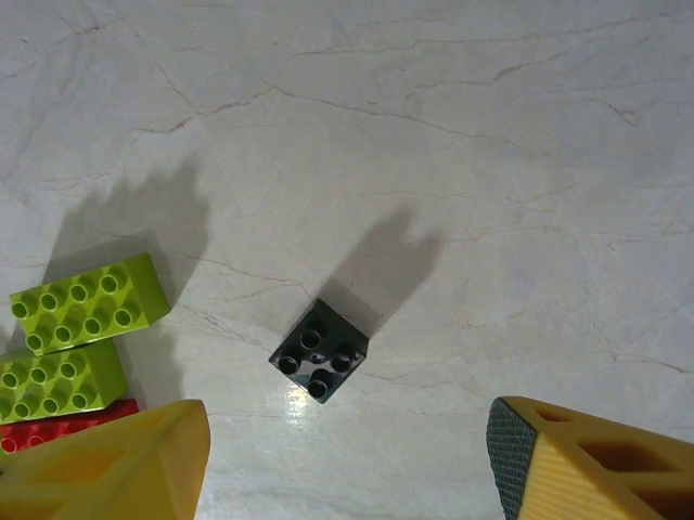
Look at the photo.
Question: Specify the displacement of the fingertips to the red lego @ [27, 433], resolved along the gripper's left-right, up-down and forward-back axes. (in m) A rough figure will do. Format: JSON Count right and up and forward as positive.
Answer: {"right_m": -0.16, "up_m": -0.10, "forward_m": 0.08}

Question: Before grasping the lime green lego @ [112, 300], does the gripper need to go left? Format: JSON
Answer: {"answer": true}

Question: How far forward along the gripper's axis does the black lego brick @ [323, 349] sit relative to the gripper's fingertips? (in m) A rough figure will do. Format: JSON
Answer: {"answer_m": 0.08}

